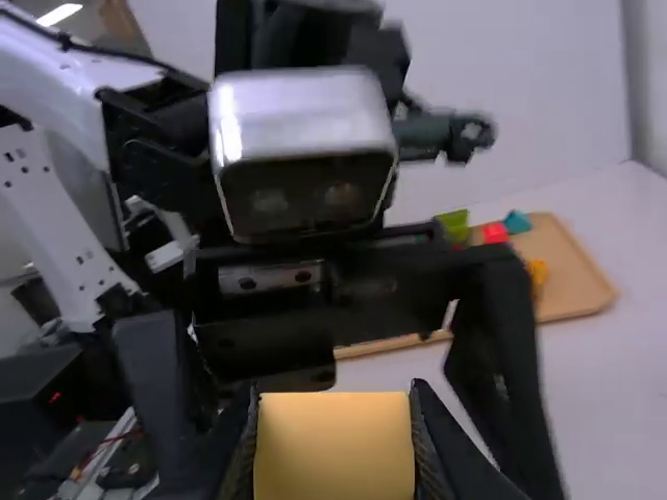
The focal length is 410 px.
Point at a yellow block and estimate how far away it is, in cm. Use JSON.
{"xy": [327, 445], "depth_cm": 8.3}
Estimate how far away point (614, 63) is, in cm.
67.0
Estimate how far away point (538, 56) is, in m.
0.679
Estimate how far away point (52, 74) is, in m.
0.233
